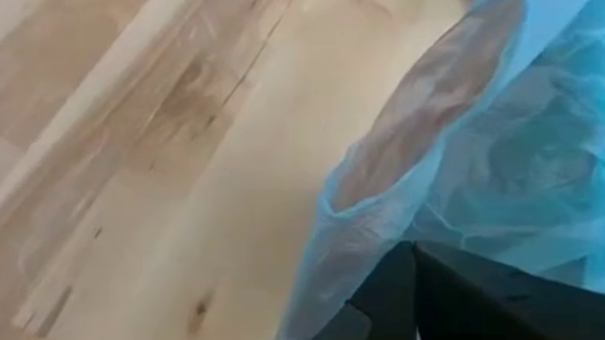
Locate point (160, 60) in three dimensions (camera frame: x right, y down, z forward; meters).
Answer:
(-0.091, -0.072, 0.332)

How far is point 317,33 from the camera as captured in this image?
15.10 inches

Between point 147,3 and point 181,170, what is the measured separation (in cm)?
11.6

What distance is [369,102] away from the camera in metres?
0.386

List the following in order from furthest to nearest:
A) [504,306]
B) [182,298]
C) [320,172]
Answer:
1. [320,172]
2. [182,298]
3. [504,306]

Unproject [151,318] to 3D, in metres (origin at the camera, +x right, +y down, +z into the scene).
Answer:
(-0.086, 0.086, 0.291)

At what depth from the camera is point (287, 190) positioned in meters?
0.341

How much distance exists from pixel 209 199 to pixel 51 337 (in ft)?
0.369

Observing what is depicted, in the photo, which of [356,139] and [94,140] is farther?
[356,139]

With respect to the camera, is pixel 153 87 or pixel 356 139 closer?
pixel 153 87

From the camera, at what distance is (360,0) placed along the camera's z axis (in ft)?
1.342

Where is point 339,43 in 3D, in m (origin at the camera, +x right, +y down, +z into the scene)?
(0.031, -0.101, 0.389)

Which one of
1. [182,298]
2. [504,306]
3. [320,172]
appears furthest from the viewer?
[320,172]

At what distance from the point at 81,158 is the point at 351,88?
19.6 centimetres

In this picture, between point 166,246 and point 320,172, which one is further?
point 320,172

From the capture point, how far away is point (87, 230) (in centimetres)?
29.1

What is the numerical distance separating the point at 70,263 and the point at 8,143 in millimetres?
74

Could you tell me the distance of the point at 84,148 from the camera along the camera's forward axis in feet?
0.989

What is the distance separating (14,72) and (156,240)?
0.409 feet

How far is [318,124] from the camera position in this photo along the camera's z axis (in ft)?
1.194

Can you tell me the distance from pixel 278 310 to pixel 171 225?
87 mm

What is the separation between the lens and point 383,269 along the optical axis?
0.087 meters

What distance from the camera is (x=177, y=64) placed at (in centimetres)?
33.5
